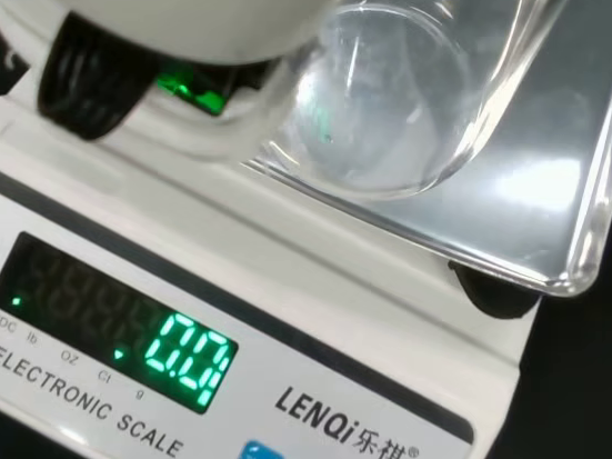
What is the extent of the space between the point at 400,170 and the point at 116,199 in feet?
0.298

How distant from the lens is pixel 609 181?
0.755ft

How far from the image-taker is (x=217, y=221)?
0.711 ft

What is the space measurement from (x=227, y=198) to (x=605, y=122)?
0.446 feet

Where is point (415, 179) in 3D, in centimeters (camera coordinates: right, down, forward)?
(3.5, -1.6, 21.9)

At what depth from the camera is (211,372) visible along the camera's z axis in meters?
0.202

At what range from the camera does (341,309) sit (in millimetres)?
213

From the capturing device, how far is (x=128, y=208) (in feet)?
0.699

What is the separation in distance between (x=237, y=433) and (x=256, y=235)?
2.41 inches

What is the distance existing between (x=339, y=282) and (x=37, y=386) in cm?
9.5

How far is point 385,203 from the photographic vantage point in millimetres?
211

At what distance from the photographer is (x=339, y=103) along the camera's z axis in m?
0.225

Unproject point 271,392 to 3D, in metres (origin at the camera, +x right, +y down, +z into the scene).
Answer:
(-0.010, 0.049, 0.202)

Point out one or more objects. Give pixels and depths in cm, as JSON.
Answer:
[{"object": "pan", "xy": [544, 200], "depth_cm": 22.3}, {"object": "green display", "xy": [183, 358], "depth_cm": 20.2}]

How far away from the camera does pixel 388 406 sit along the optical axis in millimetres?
206
